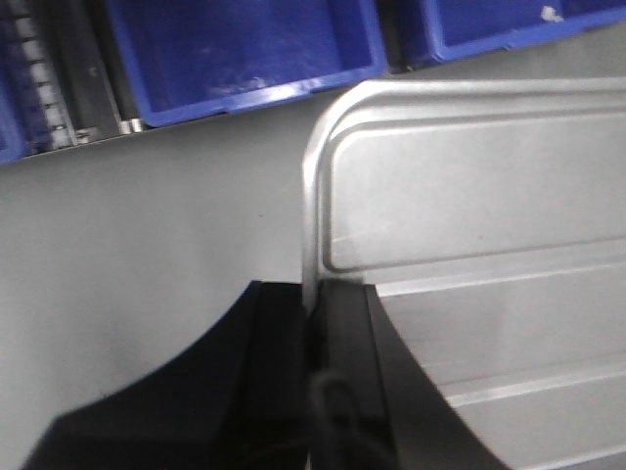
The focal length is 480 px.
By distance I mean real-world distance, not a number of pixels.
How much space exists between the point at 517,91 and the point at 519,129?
0.038ft

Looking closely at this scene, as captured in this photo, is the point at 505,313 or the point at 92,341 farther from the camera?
the point at 92,341

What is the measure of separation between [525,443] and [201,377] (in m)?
0.157

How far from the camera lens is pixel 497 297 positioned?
0.507ft

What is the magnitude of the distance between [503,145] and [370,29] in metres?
0.609

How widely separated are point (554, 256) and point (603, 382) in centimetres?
6.2

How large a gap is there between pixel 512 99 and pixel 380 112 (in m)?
0.042

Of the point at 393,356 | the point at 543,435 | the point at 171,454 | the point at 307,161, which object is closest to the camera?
the point at 171,454

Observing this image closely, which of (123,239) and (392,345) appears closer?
(392,345)

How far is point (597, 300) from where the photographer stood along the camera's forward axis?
0.562ft

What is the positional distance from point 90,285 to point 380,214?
95.0 centimetres

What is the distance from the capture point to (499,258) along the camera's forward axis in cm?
15.0

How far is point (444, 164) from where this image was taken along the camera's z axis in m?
0.139

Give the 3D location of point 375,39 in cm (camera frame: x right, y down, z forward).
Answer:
(10.6, -25.1, 70.0)

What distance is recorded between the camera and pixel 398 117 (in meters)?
0.132

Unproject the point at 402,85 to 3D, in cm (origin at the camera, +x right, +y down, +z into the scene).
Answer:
(2.6, -3.3, 12.6)

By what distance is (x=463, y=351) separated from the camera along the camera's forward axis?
0.514ft

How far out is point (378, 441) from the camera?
0.067 metres

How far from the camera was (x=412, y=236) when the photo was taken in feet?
0.453

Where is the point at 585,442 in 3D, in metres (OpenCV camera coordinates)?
(0.109, 0.088, 0.186)

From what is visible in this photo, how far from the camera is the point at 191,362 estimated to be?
0.079 meters

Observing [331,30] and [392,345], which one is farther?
[331,30]

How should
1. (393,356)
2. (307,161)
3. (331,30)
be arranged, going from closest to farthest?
1. (393,356)
2. (307,161)
3. (331,30)
